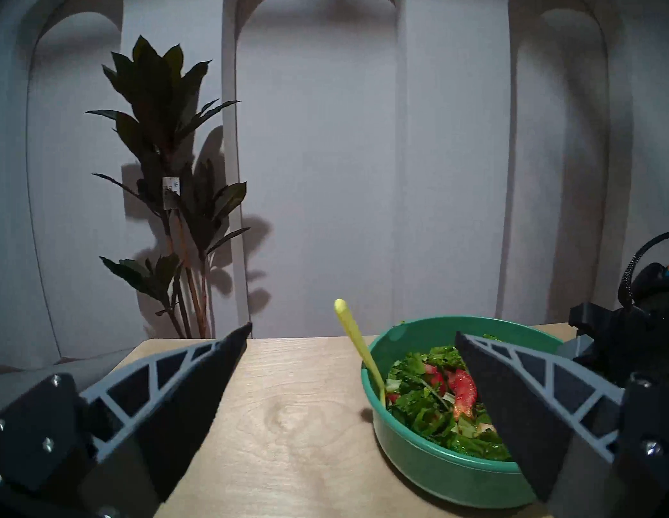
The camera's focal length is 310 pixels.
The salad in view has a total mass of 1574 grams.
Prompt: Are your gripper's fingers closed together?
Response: No, your gripper's fingers are spread apart.

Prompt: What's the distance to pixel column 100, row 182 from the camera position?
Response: 5.0 feet

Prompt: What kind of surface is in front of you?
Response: A light wooden tabletop

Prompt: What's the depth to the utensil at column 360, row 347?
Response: 0.9 feet

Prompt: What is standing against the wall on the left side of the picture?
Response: It is a tall plant with dark green leaves.

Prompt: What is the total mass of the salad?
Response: The salad has a total mass of 1574 grams.

